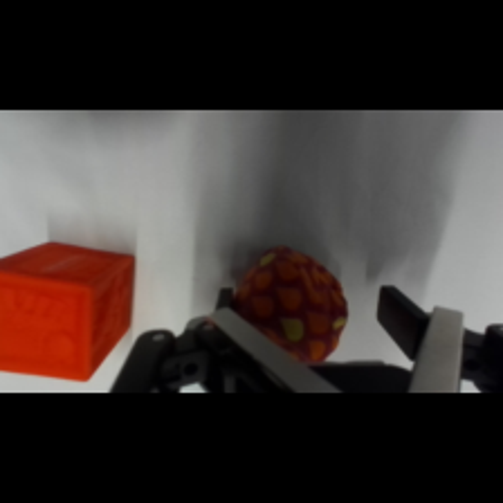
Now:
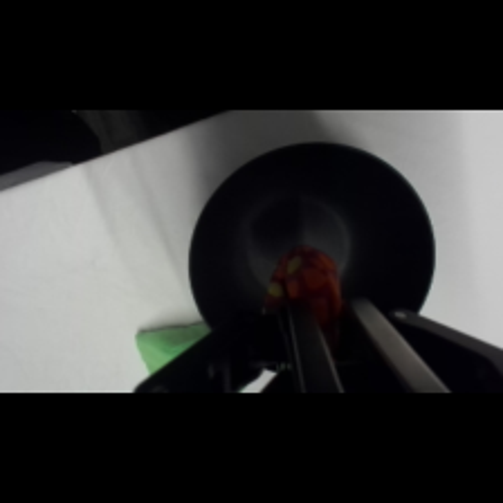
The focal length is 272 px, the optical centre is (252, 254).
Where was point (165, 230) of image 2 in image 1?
out of view
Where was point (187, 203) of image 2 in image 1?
out of view
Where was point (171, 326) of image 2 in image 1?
out of view
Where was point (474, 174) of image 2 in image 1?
out of view
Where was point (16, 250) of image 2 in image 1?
out of view
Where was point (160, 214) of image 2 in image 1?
out of view
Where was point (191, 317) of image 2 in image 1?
out of view
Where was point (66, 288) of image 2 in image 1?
out of view
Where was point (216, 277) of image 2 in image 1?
out of view
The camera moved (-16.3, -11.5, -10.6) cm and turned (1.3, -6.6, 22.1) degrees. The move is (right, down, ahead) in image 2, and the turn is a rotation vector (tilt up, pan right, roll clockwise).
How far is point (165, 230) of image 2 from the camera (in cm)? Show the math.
Match in image 1: out of view, so can't triangulate
Estimated depth ~ 25.1 cm
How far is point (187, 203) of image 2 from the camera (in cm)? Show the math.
Match in image 1: out of view, so can't triangulate
Estimated depth ~ 24.5 cm
